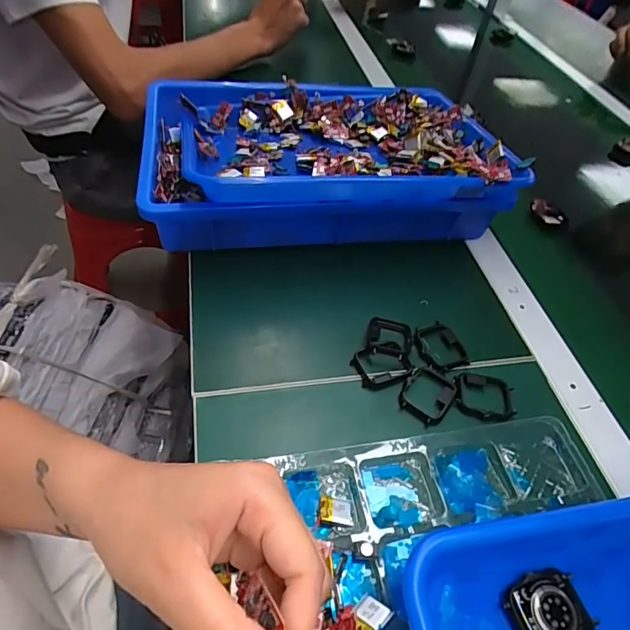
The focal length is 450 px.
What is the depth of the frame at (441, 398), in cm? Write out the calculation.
Edges: (405, 380), (448, 410)
True size ~ 4.1 cm
Size in pixels = sqrt((448 - 405)**2 + (410 - 380)**2) = 52 px
Distance = focal length * true size / size in pixels = 450 * 4.1 / 52 = 35.5 cm
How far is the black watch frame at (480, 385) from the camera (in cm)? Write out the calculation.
Edges: (454, 398), (511, 398)
True size ~ 4.5 cm
Size in pixels = 511 - 454 = 57 px
Distance = focal length * true size / size in pixels = 450 * 4.5 / 57 = 35.5 cm
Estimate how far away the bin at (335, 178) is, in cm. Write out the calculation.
Edges: (138, 170), (534, 173)
True size ~ 44.0 cm
Size in pixels = sqrt((534 - 138)**2 + (173 - 170)**2) = 396 px
Distance = focal length * true size / size in pixels = 450 * 44.0 / 396 = 50.0 cm
